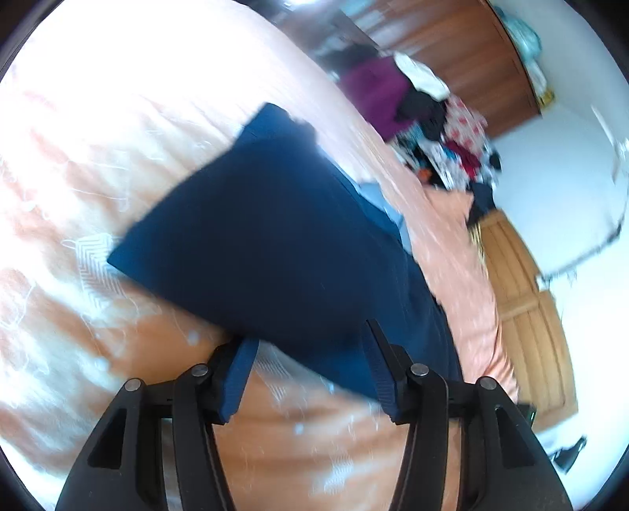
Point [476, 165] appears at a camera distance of 147.7cm.
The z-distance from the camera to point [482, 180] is 150.4cm.
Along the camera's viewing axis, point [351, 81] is 121.1cm out.
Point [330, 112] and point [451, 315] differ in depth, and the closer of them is point [330, 112].
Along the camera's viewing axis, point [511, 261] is 117.0cm out.
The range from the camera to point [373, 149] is 74.7cm.
